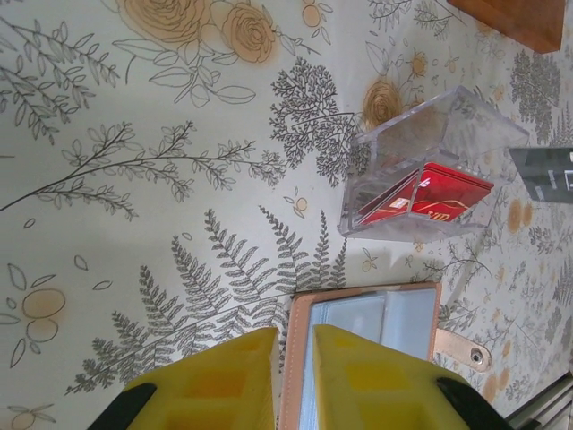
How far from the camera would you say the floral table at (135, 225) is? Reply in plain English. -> Estimated at 14.4 cm.
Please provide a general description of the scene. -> A pale surface printed with flowers, ferns and leaves holds a clear plastic box containing red cards and an open, tan-edged holder with a snap strap. Part of a brown wooden object and a dark gray item are visible toward the right side. The yellow fingers of a gripper extend into view from the bottom.
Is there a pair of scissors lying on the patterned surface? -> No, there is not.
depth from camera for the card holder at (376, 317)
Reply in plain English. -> It's about 23.2 cm away.
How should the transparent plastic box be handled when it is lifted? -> Gently, by its sides, keeping it level.
